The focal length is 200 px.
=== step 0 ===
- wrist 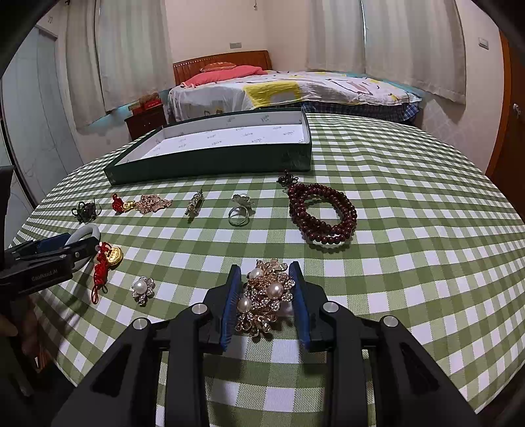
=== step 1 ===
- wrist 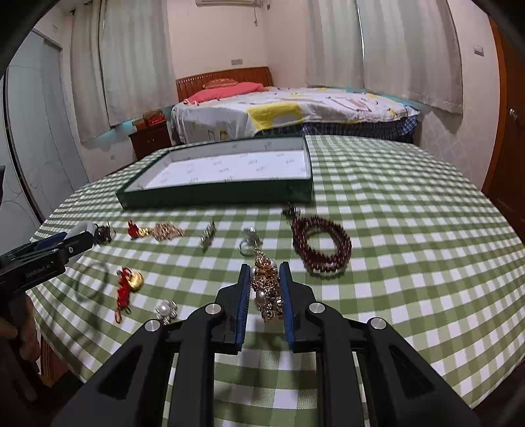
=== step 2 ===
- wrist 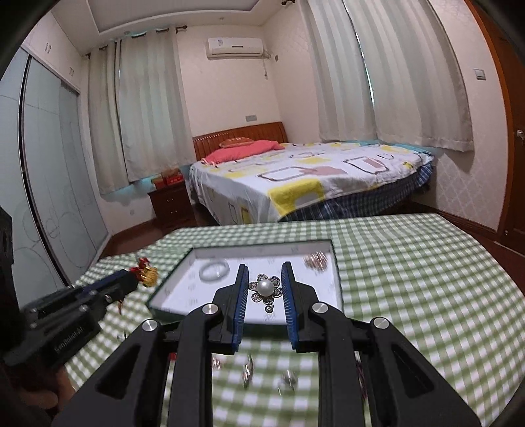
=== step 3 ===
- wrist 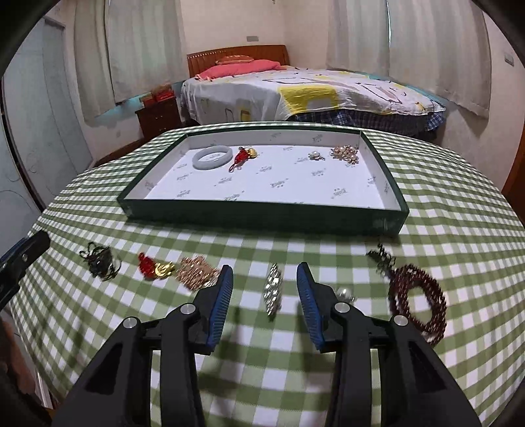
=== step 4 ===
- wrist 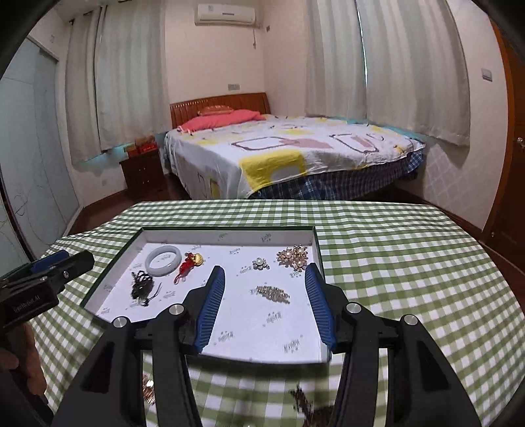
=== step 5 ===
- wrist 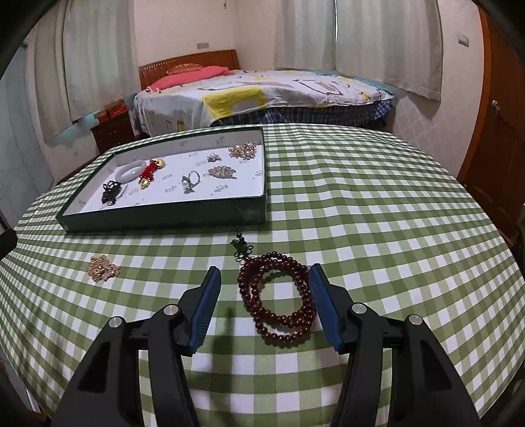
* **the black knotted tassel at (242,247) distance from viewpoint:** 17.9 centimeters
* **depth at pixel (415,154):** 33.8 centimeters
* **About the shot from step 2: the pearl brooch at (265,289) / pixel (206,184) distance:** 152.3 centimeters
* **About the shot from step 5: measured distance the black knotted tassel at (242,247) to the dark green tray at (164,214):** 8.6 centimeters
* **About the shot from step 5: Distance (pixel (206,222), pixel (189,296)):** 11.9 centimeters
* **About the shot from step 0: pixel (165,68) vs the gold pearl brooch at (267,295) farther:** Pixel (165,68)
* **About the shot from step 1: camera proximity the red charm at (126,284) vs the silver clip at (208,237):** The red charm
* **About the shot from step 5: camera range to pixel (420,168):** 29.0 centimeters
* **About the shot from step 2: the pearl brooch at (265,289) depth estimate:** 12.0 centimeters
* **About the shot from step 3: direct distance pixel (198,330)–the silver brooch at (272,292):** 8.7 centimeters
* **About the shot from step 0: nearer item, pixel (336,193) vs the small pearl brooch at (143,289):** The small pearl brooch at (143,289)
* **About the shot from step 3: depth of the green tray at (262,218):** 18.3 centimeters
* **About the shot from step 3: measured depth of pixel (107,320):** 12.7 centimeters
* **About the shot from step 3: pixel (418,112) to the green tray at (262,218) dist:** 121.2 centimeters
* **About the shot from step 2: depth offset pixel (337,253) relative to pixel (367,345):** 34.3 centimeters
